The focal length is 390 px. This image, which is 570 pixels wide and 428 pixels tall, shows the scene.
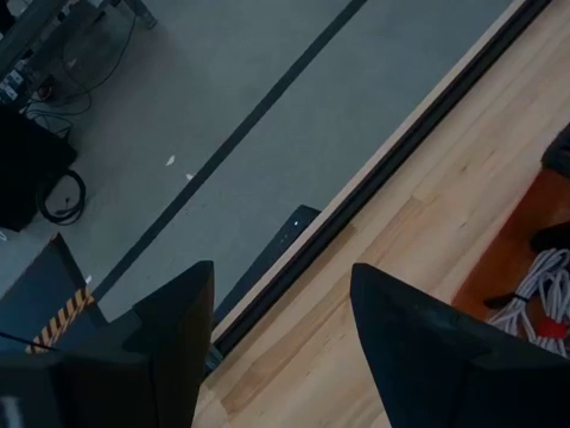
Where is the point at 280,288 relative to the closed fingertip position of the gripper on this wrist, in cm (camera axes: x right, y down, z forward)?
(-0.8, 8.2, 42.0)

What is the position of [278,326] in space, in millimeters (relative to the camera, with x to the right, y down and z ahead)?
(-10, 151, 518)

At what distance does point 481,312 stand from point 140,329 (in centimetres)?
44.8

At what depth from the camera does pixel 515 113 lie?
0.503 metres

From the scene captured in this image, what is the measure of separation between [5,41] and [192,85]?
119.3 centimetres

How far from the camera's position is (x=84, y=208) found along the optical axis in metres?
2.129

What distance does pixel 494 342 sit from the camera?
6.7 cm

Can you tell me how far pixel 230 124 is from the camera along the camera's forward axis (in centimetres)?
192.3

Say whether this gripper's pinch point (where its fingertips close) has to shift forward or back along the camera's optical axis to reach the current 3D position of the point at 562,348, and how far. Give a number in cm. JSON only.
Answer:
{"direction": "forward", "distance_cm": 28.4}

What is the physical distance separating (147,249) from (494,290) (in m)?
1.667

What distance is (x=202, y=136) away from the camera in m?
1.974

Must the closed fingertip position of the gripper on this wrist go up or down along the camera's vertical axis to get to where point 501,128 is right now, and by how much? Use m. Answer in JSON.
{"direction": "up", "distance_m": 0.126}

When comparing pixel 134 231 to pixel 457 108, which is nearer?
pixel 457 108

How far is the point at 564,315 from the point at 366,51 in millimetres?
1597

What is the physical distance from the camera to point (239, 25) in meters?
2.190

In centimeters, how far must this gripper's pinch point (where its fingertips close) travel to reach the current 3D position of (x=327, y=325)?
40.7

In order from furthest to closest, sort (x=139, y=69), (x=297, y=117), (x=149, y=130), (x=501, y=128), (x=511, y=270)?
(x=139, y=69) > (x=149, y=130) > (x=297, y=117) > (x=501, y=128) > (x=511, y=270)

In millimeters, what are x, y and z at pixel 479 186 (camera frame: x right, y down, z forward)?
(235, -34, 487)

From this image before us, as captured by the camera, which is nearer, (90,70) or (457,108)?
(457,108)

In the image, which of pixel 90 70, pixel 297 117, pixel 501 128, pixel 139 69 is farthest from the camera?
pixel 90 70

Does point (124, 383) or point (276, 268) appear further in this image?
point (276, 268)

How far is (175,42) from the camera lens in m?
2.372

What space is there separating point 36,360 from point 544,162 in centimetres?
38.9

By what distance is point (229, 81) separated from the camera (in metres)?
2.044

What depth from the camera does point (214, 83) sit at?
6.864ft

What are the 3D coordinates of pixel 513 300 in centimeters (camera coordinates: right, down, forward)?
(24.2, 9.2, 42.6)

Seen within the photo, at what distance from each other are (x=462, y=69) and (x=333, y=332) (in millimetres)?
390
